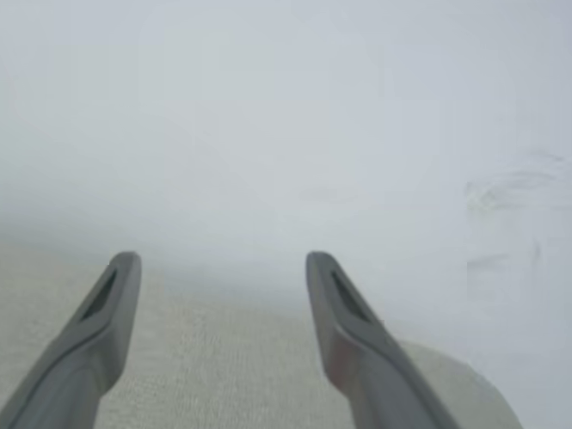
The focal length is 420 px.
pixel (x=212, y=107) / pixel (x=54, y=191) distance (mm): 256
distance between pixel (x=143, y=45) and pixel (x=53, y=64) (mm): 115
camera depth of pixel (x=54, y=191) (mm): 540
